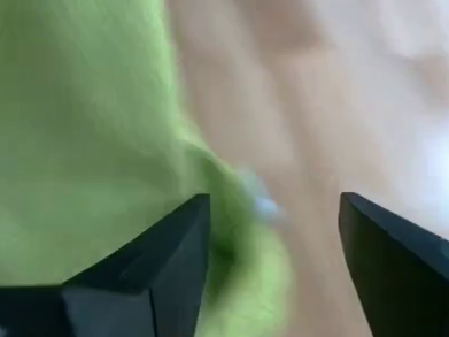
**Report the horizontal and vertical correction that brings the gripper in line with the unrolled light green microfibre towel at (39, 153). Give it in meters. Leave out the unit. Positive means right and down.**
[-0.086, -0.005]

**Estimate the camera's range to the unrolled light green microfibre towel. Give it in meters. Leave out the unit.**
0.137

